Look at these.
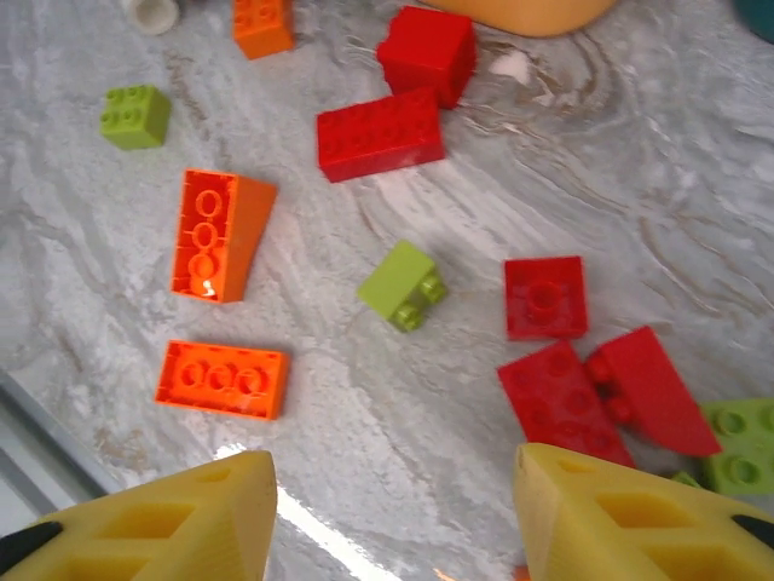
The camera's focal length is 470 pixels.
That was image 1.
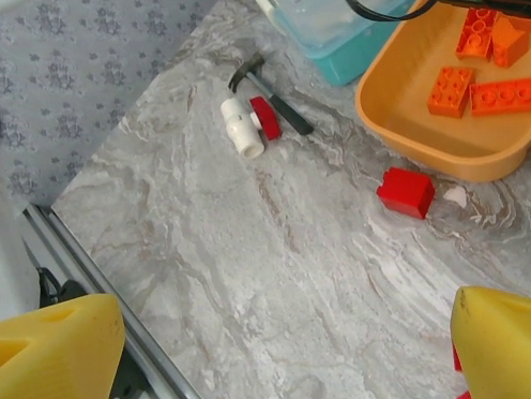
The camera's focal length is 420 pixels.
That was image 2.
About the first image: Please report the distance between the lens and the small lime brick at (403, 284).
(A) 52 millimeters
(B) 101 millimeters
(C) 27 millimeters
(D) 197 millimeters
(D)
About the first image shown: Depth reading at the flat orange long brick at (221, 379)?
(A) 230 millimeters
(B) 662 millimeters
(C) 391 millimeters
(A)
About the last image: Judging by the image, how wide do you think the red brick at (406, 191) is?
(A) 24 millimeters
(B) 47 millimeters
(B)
